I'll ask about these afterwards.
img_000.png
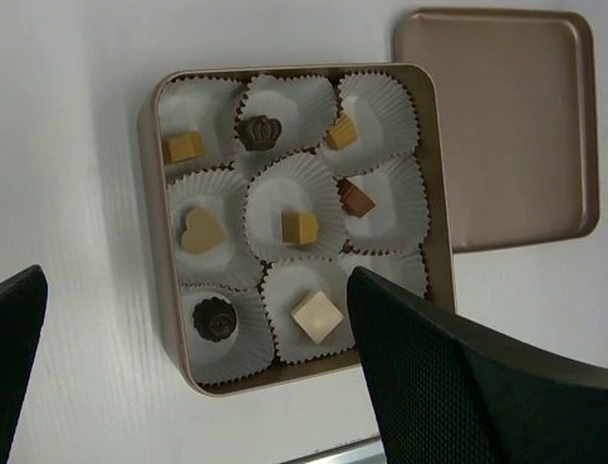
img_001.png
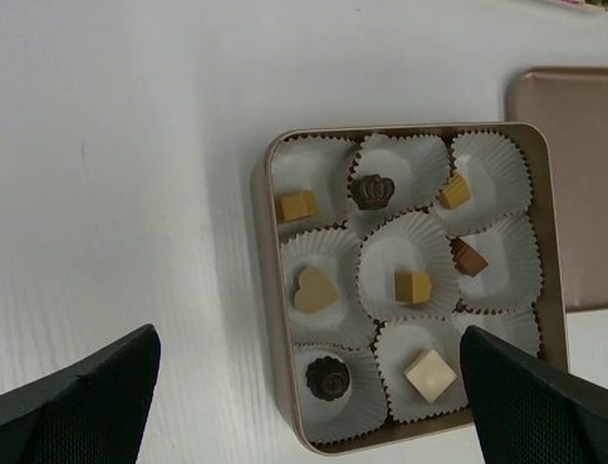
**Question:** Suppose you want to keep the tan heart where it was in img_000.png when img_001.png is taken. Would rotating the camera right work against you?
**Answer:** no

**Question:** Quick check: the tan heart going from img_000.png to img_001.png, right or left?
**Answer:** right

